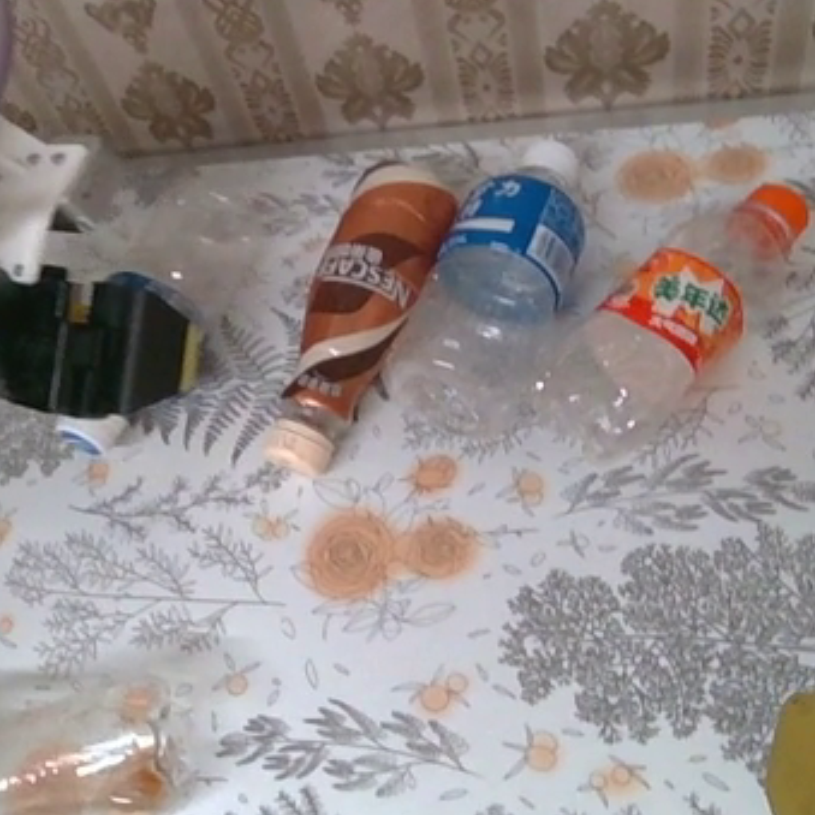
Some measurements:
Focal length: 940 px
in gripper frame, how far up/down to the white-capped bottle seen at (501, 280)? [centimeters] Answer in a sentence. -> The up/down move of the end effector in its own frame that lines it up with the white-capped bottle seen at (501, 280) is 7.1 cm down.
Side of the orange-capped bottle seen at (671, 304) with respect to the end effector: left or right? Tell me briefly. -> Hmm, right.
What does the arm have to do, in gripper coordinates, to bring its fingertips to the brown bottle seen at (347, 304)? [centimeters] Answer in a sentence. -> Measured from the fingertips in the gripper's frame, the brown bottle seen at (347, 304) lies 2.8 cm to the right, 8.5 cm down and 36.1 cm forward.
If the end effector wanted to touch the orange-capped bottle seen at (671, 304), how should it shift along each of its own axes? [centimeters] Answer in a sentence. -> The hand-frame displacement from the fingertips to the orange-capped bottle seen at (671, 304) is 16.2 cm to the right, 6.5 cm down and 30.4 cm forward.
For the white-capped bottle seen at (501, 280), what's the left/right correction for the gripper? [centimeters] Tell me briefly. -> Around 10.1 cm to the right.
